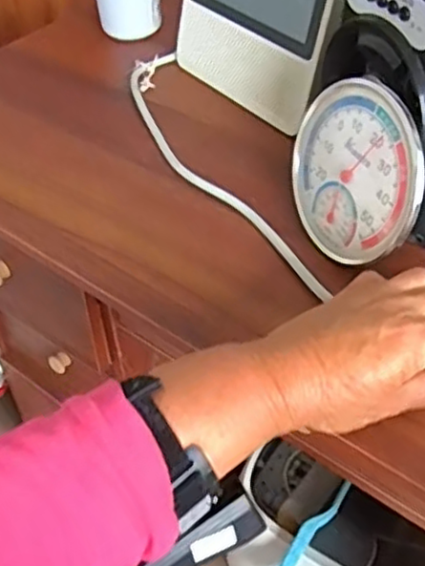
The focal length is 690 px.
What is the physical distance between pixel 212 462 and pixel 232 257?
18.2 centimetres

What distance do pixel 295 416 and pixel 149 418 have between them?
79 mm

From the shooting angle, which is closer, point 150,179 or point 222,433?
point 222,433

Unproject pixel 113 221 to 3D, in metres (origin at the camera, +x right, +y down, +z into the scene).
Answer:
(-0.079, -0.049, 0.546)

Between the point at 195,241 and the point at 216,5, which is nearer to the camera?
the point at 195,241

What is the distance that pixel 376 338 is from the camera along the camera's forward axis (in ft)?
1.214

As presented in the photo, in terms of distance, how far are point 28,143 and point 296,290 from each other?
0.299m

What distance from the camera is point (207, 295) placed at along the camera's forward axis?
0.483 m

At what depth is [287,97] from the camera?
585 mm

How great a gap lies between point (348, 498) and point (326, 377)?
554 mm

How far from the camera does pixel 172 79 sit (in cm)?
69.2

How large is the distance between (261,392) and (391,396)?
0.073 meters

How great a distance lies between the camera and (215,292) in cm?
48.3

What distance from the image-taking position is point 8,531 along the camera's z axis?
0.303 metres

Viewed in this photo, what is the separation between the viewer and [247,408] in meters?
0.357

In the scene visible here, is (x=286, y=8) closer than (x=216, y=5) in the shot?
Yes

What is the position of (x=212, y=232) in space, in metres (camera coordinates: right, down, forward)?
(0.000, -0.038, 0.520)

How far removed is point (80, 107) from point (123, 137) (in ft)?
0.226

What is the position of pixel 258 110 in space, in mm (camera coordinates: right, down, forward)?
(41, -156, 616)

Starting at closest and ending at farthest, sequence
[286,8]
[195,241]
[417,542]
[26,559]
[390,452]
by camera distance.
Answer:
1. [26,559]
2. [390,452]
3. [195,241]
4. [286,8]
5. [417,542]

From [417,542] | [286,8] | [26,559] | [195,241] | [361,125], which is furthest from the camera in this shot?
[417,542]

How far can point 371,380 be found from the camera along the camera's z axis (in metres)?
0.368

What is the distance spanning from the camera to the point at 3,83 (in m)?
0.686
